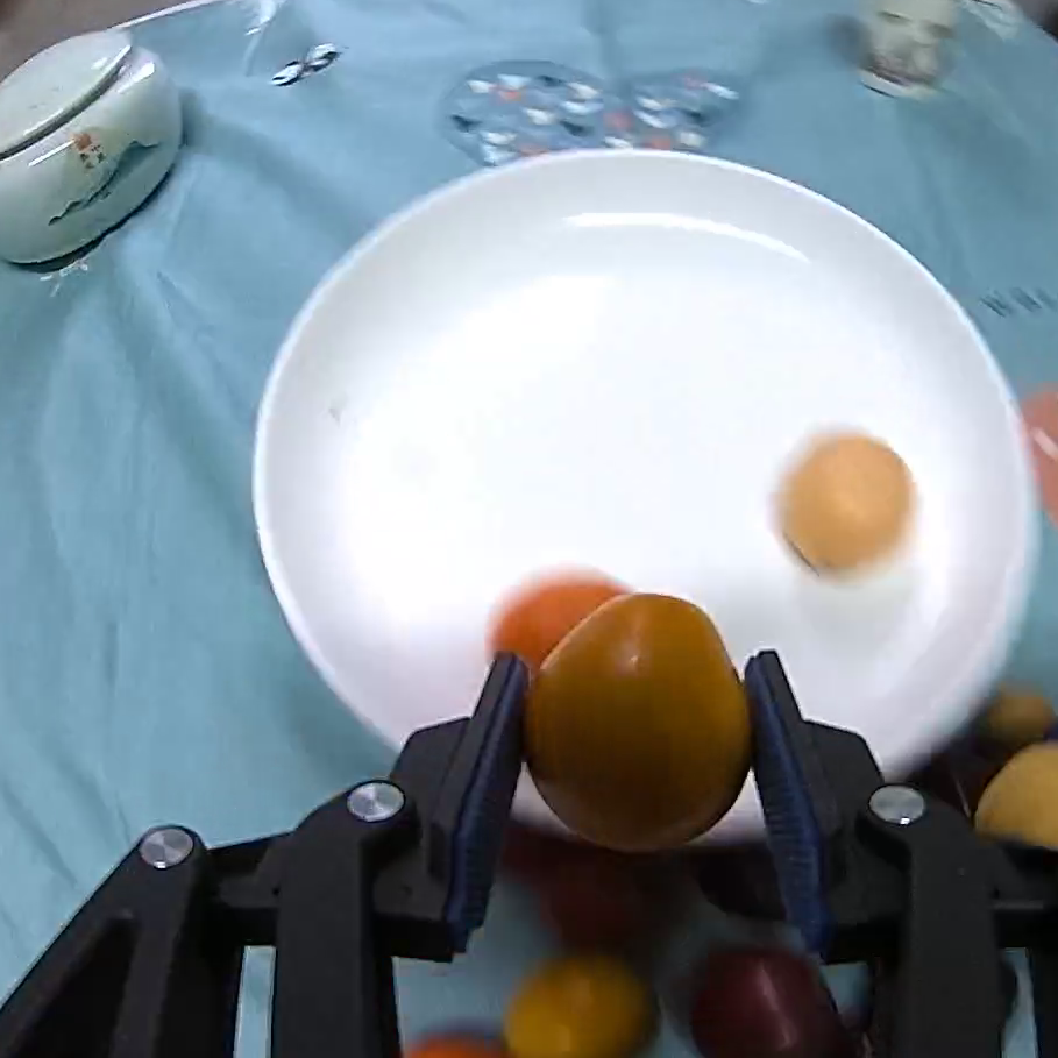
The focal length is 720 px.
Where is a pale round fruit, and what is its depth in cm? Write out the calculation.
Location: (850, 496)
Endpoints: (797, 554), (896, 454)
Apparent size = sqrt((896 - 797)**2 + (554 - 454)**2) = 141 px
True size ~ 4.4 cm
Distance = focal length * true size / apparent size = 720 * 4.4 / 141 = 22.5 cm
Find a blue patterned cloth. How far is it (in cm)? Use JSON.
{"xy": [132, 684], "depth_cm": 18.6}
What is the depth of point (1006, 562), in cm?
20.5
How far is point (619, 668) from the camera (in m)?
0.104
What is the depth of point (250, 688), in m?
0.193
